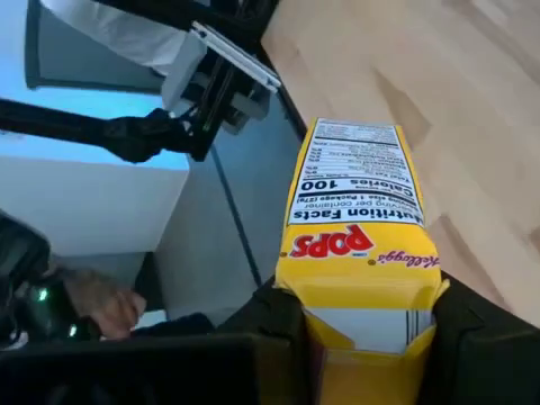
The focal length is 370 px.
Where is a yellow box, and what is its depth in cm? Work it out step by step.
Position in the image: (358, 263)
Opposite edges: (282, 257), (439, 272)
Size in pixels = √((439 - 282)² + (272 - 257)²) = 158 px
True size ≈ 3.4 cm
Distance from the camera = focal length × true size / size in pixels = 370 × 3.4 / 158 = 8.0 cm
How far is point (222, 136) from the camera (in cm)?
260.8
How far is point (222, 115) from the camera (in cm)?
71.2
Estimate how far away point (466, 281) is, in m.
0.316
